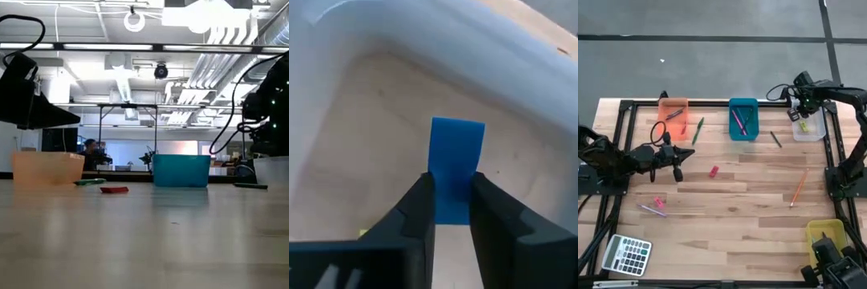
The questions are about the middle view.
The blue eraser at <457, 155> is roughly 17 mm across.
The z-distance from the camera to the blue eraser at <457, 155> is 98 mm.
